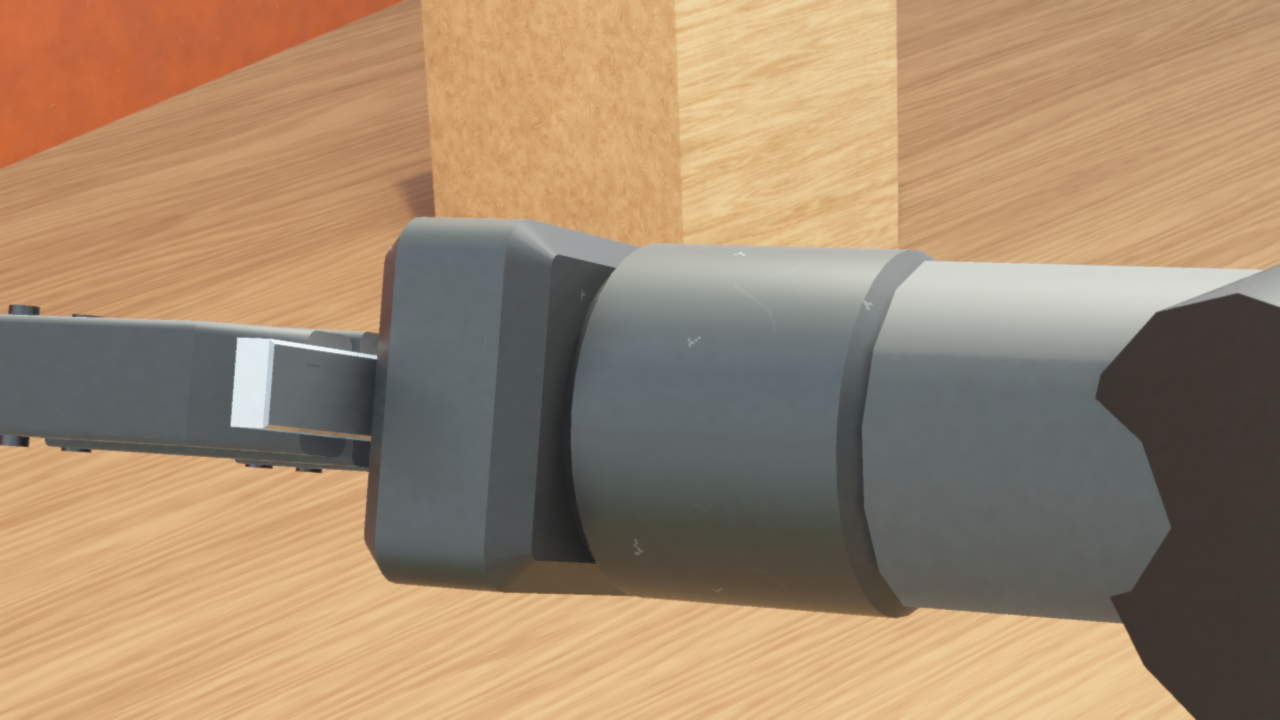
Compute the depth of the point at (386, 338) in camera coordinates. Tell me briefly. Roughly 43.1 cm from the viewpoint.
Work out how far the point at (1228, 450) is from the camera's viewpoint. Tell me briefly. Its depth is about 37.9 cm.
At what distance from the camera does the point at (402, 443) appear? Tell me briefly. I'd say 42.7 cm.
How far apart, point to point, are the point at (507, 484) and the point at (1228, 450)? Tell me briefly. Around 9.9 cm.
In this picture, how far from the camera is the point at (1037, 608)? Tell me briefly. Around 41.2 cm.
